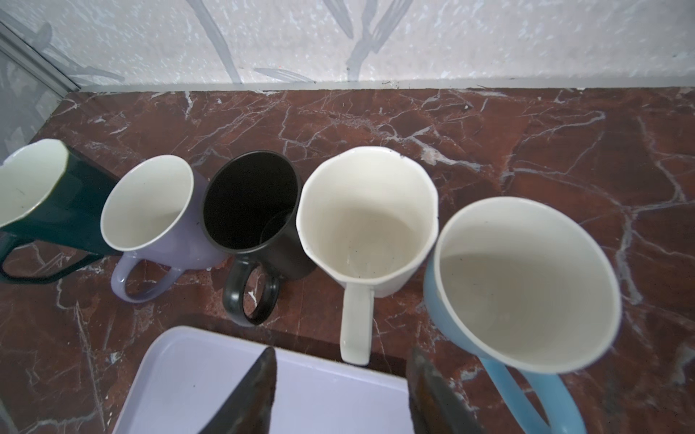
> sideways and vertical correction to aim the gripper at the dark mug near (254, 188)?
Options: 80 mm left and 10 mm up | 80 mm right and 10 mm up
80 mm left and 10 mm up
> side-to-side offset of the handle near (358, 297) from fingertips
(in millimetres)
10 mm right
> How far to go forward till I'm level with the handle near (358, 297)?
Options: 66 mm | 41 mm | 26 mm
41 mm
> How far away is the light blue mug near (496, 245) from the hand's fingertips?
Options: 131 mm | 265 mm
131 mm
